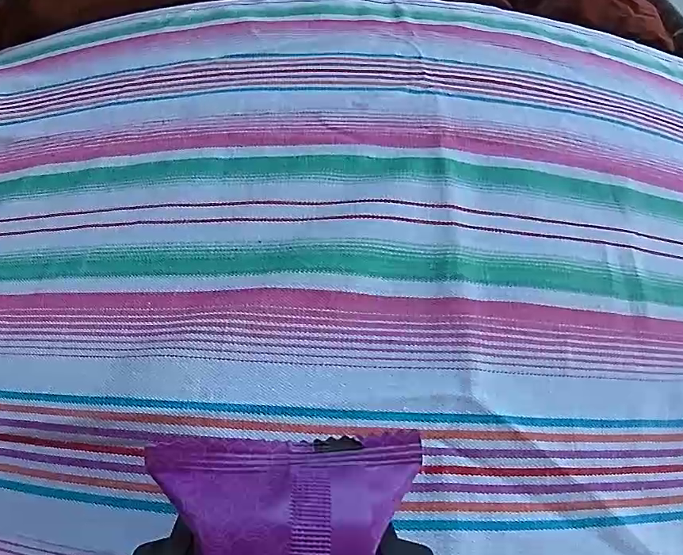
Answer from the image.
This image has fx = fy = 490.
**Find the depth of the sheet at <292, 215>. Report lengths in inches.**
about 6.5 inches

**I'd like to know the distance between the purple snack packet at <284, 533> and the surface at <54, 282>. Report lengths in inches.**
about 4.9 inches

**Is the surface at <433, 96> nearer to the camera than the purple snack packet at <284, 533>, or the other way round?**
the purple snack packet at <284, 533>

